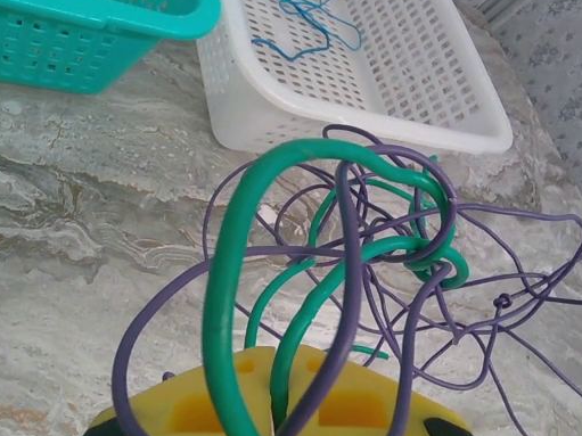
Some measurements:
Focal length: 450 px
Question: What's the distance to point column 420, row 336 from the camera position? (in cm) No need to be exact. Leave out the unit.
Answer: 37

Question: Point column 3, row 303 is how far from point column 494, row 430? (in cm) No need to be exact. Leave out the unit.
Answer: 37

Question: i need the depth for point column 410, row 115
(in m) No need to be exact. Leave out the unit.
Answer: 0.43

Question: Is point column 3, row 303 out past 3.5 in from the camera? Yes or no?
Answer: Yes.

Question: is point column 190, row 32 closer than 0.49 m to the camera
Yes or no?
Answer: Yes.

